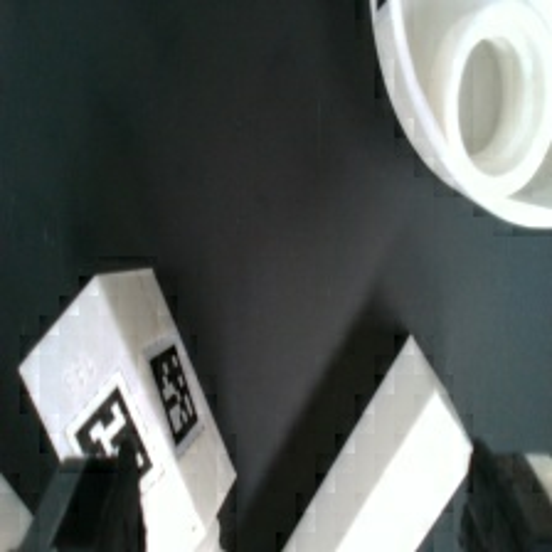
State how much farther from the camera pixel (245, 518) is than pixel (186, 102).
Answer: 1.0 in
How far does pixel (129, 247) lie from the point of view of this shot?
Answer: 6.3 in
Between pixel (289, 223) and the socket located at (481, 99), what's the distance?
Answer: 2.9 in
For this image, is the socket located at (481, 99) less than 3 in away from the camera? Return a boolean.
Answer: False
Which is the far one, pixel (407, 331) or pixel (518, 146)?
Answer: Pixel (407, 331)
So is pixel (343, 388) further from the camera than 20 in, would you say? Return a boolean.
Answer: False
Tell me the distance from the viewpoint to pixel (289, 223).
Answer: 6.1 in
